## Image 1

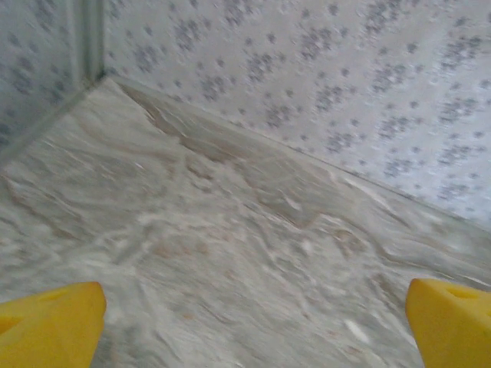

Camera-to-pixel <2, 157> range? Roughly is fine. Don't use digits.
Thirty-four centimetres
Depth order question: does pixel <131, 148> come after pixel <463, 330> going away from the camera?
Yes
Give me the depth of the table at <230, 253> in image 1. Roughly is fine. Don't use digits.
Thirty-five centimetres
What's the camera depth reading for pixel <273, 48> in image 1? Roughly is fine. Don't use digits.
Forty-two centimetres
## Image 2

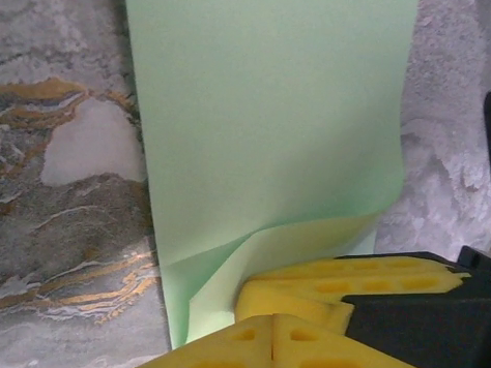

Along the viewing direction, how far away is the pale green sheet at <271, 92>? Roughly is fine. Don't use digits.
Ten centimetres
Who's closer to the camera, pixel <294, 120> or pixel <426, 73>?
Pixel <294, 120>
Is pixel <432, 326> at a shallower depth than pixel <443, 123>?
Yes
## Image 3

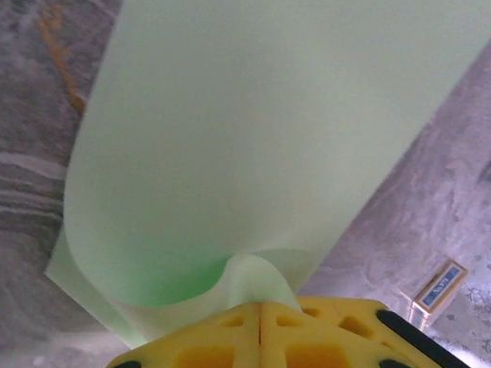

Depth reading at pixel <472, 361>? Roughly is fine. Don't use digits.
Sixty-two centimetres
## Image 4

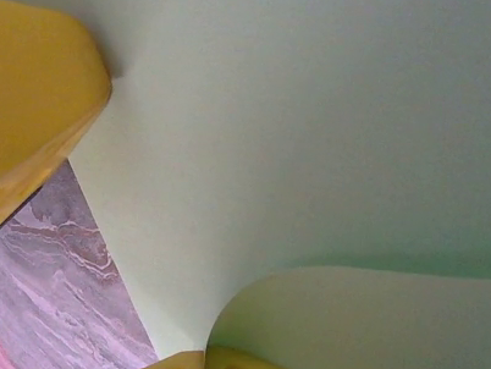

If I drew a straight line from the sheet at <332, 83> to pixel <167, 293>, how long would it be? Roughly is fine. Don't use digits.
Six centimetres
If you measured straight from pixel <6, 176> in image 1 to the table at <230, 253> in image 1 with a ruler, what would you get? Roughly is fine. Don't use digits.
Twenty-six centimetres
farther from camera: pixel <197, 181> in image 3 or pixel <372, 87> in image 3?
Pixel <372, 87> in image 3
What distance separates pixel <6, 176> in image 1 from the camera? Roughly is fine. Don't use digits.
Thirty-two centimetres
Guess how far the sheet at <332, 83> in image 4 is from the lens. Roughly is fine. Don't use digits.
Six centimetres
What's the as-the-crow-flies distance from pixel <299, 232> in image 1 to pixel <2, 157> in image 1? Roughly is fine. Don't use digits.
Thirty-seven centimetres
